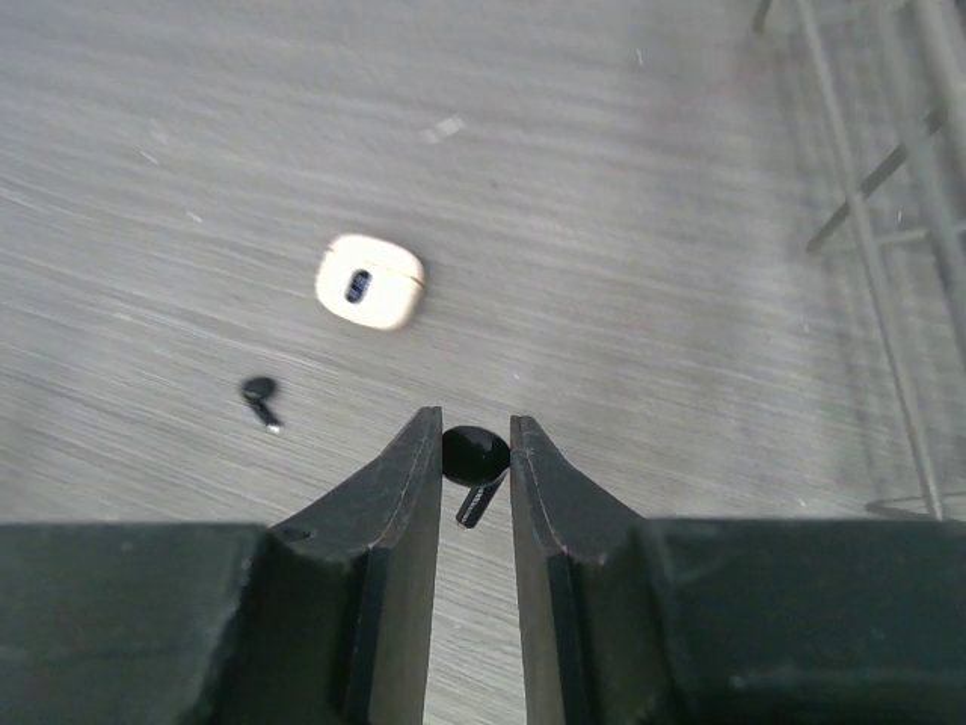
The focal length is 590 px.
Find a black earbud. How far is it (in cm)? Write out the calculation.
Position in the image: (474, 452)
Edges: (476, 426), (476, 524)
Span in pixels = 524 − 426 = 98 px
Physical span ≈ 2.7 cm
Depth = focal length × physical span / span in pixels = 590 × 2.7 / 98 = 16.3 cm
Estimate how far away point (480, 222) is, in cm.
31.8
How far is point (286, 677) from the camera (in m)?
0.05
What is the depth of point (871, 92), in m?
0.29
